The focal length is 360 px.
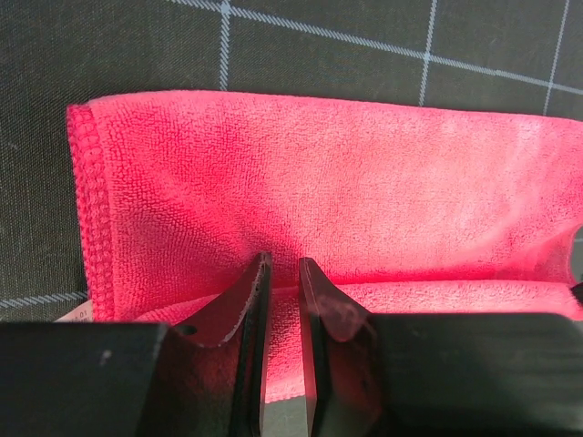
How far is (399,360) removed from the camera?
0.032m

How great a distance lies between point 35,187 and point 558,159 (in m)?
0.267

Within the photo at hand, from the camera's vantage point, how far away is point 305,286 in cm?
11.0

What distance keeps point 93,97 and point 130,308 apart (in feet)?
0.241

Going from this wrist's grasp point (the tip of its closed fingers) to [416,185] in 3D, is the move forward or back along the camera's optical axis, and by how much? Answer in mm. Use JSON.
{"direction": "forward", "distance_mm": 26}

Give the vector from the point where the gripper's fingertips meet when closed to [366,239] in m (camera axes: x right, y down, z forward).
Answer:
(0.039, -0.009, 0.021)

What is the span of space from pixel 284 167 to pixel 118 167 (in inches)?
2.35

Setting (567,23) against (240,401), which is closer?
(240,401)

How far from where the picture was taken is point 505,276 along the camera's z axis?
222mm

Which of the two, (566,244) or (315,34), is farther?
(566,244)

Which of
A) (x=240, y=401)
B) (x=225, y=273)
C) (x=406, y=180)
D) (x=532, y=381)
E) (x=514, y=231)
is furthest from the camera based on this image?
(x=514, y=231)

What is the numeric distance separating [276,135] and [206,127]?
0.027 meters

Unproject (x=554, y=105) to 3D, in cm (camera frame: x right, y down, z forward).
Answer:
(17.4, -7.6, 23.4)

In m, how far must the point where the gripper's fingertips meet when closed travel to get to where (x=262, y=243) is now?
0.013

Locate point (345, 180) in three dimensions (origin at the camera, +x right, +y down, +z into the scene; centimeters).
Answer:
(2.3, -1.7, 15.7)

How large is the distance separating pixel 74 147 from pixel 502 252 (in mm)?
226

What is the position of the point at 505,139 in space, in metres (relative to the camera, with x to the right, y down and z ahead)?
(0.116, -0.044, 0.192)

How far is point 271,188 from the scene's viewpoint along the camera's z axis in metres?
0.142

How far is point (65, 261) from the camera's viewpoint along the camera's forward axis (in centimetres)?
12.7

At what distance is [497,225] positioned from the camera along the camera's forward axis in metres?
0.209

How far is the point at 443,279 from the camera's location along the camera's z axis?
19.9 cm

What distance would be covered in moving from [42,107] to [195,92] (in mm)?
49

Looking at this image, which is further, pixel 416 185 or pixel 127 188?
pixel 416 185

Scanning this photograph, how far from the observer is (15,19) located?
108 millimetres

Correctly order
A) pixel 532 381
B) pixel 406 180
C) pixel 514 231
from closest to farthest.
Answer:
1. pixel 532 381
2. pixel 406 180
3. pixel 514 231

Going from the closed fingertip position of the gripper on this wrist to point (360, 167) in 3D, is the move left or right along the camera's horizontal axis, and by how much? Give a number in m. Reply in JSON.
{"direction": "right", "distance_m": 0.033}

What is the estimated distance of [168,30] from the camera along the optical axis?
12.6 centimetres
